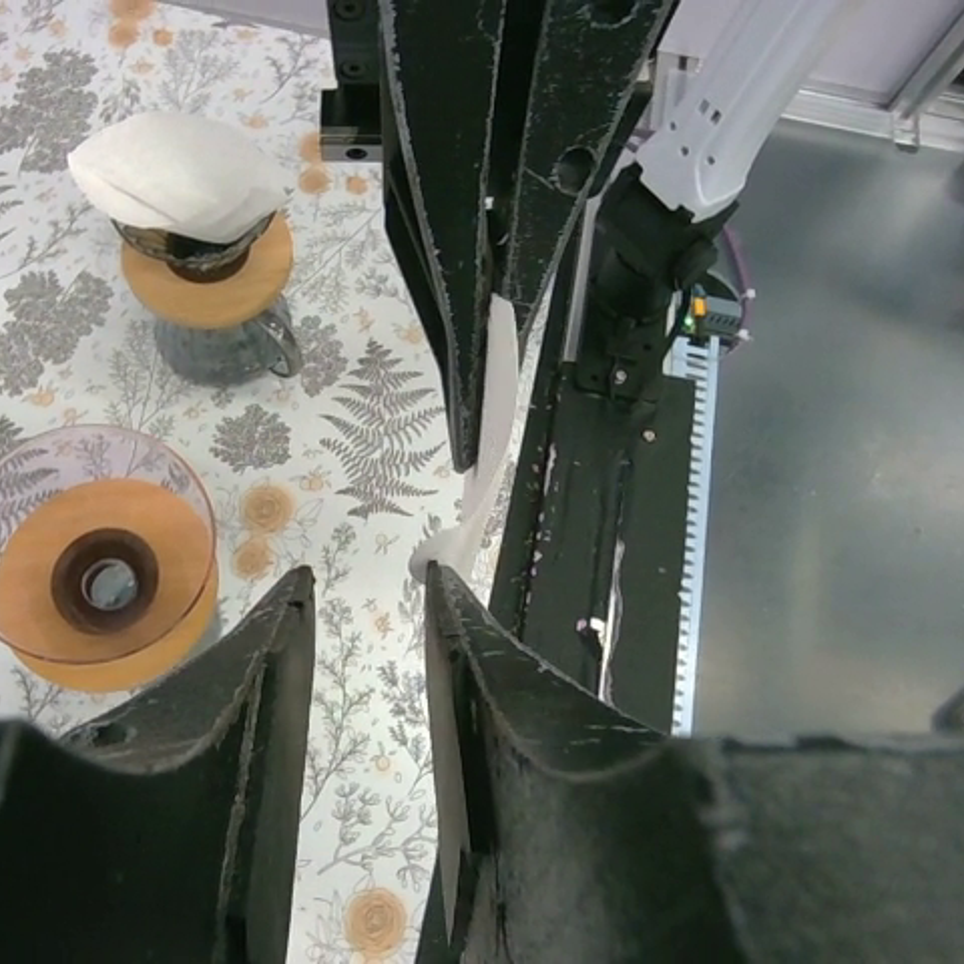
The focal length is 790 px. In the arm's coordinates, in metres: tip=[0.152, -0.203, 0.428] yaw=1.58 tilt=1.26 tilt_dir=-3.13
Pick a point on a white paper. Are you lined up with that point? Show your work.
White paper: pixel (189, 175)
Spot straight below the gripper: (373, 748)
Gap right in the picture ≈ -0.114 m
Gap up in the picture ≈ 0.323 m
Picture right, in the arm's axes = (cos(yaw), sin(yaw)) = (cos(1.58), sin(1.58)) = (-0.009, 1.000)
Picture up, in the arm's axes = (-sin(yaw), cos(yaw)) = (-1.000, -0.009)
Move = gap right · picture right + gap up · picture up = -0.114 · (-0.009, 1.000) + 0.323 · (-1.000, -0.009) = (-0.322, -0.117) m
New position = tip + move = (0.152, -0.203) + (-0.322, -0.117) = (-0.170, -0.320) m
Distance to move = √((-0.322)² + (-0.117)²) = 0.343 m
Lined up (within 0.02 m)? 0.343 ≥ 0.02, so no
